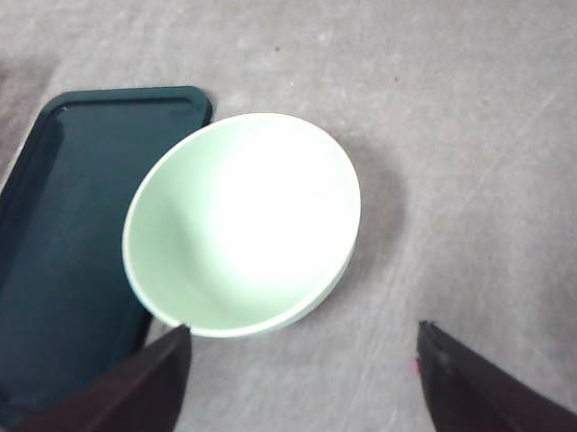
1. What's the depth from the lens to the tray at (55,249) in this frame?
Around 34.7 cm.
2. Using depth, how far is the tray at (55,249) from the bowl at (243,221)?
Around 14.1 cm.
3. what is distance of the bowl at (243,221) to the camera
Around 32.3 cm.
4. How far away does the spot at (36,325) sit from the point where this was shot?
Around 32.0 cm.
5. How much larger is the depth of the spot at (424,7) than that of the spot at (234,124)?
Around 7.6 cm.
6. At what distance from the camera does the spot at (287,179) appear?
Around 32.2 cm.
